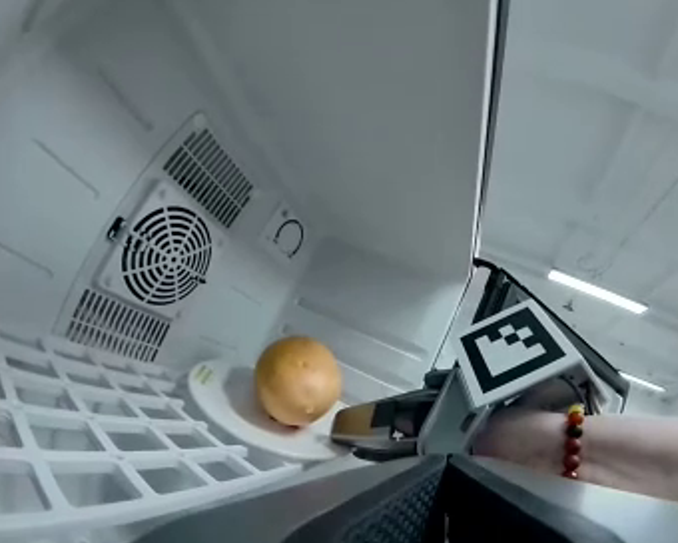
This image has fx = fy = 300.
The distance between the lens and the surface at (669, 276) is 208.4 centimetres.
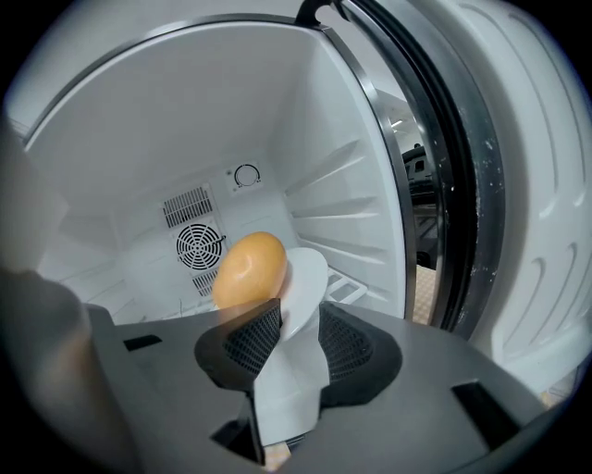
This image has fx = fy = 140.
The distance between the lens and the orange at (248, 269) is 12.0 centimetres.
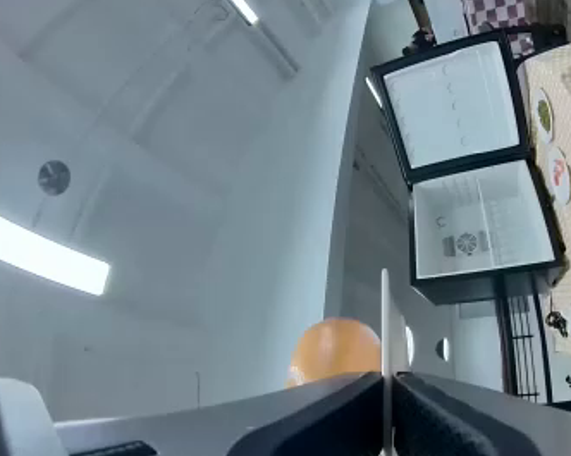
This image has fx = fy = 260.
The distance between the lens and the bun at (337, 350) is 12.2 centimetres.
